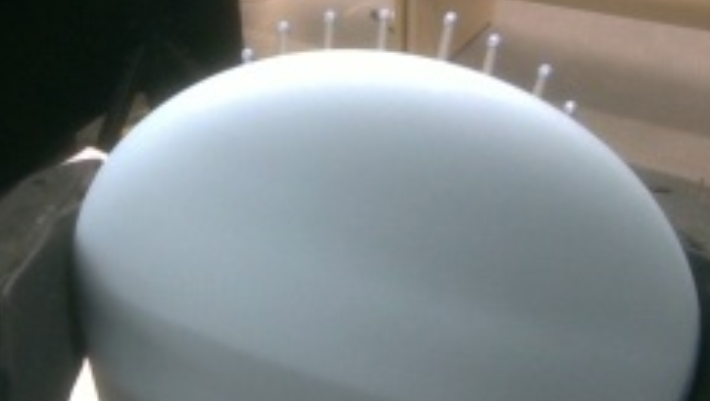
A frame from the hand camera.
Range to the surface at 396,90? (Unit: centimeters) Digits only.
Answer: 7.2
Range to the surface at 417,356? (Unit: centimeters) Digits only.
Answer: 7.3
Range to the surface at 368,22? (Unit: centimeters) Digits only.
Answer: 233.5
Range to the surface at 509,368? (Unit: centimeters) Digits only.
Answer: 7.4
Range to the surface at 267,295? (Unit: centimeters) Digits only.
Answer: 7.3
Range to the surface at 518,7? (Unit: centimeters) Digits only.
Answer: 239.7
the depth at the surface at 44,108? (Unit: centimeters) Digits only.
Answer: 142.1
